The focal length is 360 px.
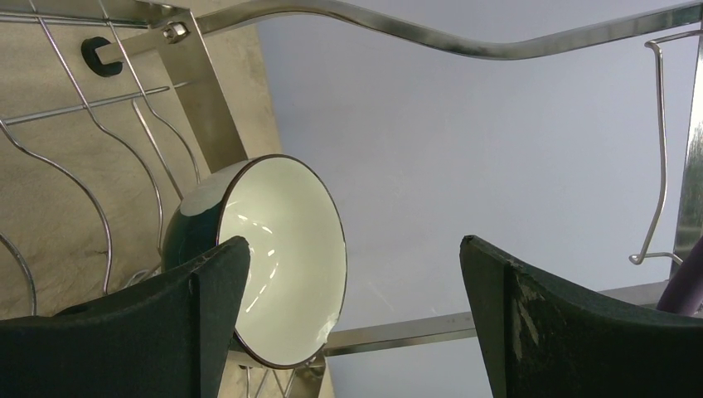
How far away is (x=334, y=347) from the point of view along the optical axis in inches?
13.42

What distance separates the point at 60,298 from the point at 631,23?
0.365 metres

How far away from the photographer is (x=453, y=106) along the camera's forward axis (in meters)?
0.498

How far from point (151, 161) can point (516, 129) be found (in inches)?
17.16

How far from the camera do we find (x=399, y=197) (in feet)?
1.727

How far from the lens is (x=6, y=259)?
16.1cm

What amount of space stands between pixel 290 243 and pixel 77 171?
0.127 m

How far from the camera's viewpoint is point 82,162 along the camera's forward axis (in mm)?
206

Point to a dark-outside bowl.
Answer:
(273, 257)

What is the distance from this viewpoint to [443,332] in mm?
330

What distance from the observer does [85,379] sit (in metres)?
0.061

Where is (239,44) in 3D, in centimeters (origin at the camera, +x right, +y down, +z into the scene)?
(-14.5, -19.6, 43.7)

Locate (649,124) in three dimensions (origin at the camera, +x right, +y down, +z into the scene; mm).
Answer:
(376, -104, 459)

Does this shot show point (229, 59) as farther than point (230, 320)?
Yes

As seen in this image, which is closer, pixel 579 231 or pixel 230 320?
pixel 230 320

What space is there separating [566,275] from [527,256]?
59mm

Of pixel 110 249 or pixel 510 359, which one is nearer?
pixel 510 359

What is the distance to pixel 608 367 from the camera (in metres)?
0.062
